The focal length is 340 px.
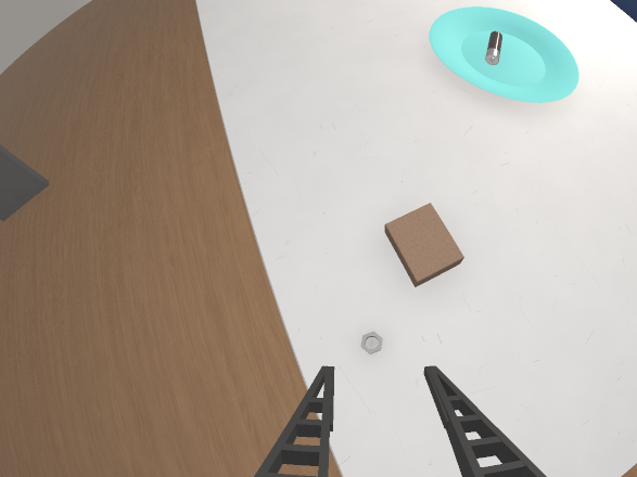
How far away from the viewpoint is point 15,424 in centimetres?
105.0

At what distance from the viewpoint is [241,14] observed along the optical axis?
0.588m

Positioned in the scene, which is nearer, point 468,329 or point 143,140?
point 468,329

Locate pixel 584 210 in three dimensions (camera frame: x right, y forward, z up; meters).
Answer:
(0.316, 0.323, 0.033)

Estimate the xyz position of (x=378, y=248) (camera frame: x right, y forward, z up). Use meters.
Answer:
(0.062, 0.355, -0.011)

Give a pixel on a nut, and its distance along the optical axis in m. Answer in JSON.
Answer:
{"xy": [371, 335], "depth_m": 0.313}

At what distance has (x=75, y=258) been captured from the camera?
4.288 feet

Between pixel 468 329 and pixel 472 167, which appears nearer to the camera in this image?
pixel 468 329

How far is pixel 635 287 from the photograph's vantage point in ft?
0.905

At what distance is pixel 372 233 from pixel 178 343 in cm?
96.3

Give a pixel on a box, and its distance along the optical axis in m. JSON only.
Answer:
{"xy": [423, 244], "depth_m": 0.324}

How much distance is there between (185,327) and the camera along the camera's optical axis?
3.578ft

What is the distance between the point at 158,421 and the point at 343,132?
1109 mm

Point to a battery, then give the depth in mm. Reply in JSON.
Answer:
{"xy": [494, 48], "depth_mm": 408}

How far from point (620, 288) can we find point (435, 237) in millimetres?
238

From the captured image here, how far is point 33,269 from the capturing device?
4.434ft

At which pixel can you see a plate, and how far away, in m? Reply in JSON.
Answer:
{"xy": [521, 55], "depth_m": 0.422}

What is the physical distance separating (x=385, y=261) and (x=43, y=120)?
2.755 m

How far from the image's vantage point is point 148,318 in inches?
44.47

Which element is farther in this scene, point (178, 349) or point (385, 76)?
point (178, 349)

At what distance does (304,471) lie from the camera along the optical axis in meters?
0.855
